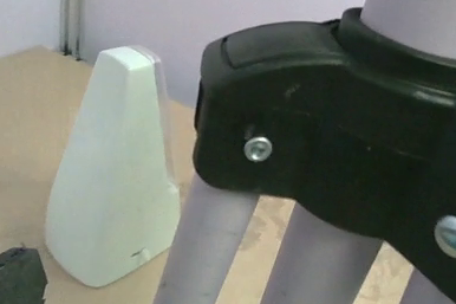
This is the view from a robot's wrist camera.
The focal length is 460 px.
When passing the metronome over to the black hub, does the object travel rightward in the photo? Yes.
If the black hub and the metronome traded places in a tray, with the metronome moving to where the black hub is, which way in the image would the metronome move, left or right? Right.
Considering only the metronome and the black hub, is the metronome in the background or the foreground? The background.
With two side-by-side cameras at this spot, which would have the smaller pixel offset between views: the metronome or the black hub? The metronome.
